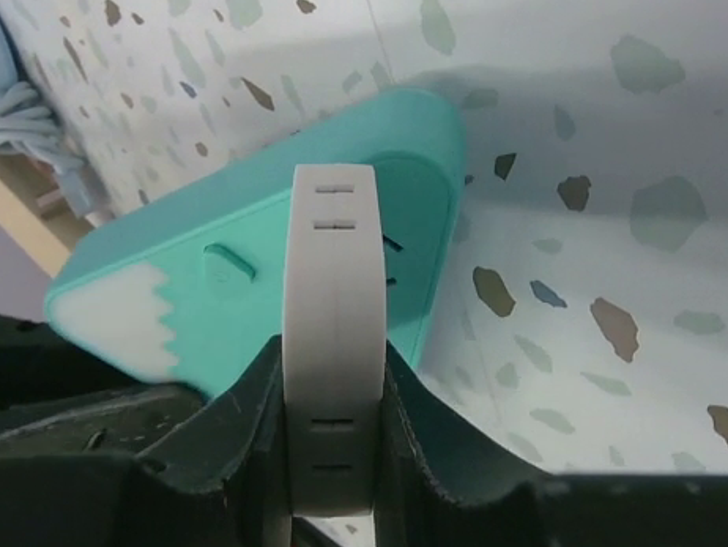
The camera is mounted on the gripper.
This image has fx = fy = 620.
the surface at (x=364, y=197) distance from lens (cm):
11.9
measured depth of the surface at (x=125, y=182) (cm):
39.8
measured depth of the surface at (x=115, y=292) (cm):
17.5
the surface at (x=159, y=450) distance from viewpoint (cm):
8.0
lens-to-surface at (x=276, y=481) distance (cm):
10.6
